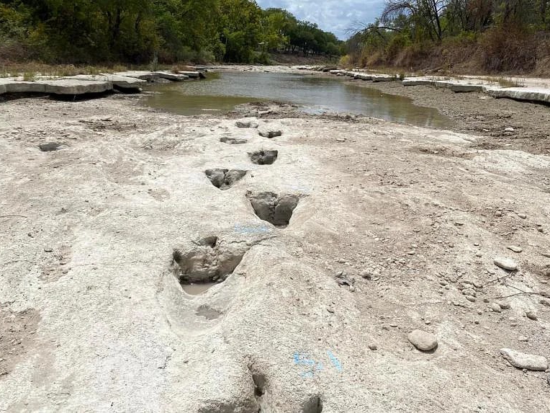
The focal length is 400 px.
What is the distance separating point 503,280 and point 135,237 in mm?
2526

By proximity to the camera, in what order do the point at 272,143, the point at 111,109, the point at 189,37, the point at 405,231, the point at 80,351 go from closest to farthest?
the point at 80,351
the point at 405,231
the point at 272,143
the point at 111,109
the point at 189,37

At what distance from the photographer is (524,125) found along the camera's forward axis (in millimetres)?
7173

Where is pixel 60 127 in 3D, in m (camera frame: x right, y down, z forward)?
(-3.11, -1.15, 5.78)

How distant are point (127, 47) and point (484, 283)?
81.6 feet

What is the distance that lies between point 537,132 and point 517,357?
5.91 m

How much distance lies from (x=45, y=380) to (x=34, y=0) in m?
24.2

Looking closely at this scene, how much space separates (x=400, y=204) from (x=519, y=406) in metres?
2.16

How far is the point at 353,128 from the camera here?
22.2 feet

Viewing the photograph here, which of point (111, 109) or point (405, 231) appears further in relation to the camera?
point (111, 109)

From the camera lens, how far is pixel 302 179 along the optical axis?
411 cm

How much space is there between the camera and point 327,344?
189 centimetres

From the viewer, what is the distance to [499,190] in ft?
12.9

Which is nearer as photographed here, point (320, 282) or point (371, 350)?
point (371, 350)

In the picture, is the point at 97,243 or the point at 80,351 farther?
the point at 97,243

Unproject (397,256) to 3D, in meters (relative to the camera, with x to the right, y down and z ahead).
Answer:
(0.88, 0.36, 2.83)

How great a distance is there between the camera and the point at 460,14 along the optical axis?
24.1 meters

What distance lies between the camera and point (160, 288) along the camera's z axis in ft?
7.73

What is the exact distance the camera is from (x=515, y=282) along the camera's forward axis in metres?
2.55

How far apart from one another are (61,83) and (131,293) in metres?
8.59

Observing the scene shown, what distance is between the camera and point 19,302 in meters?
2.19

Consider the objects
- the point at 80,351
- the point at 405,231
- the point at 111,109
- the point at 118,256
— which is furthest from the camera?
the point at 111,109

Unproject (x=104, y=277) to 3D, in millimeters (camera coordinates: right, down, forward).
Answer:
(-1027, 424, 2385)
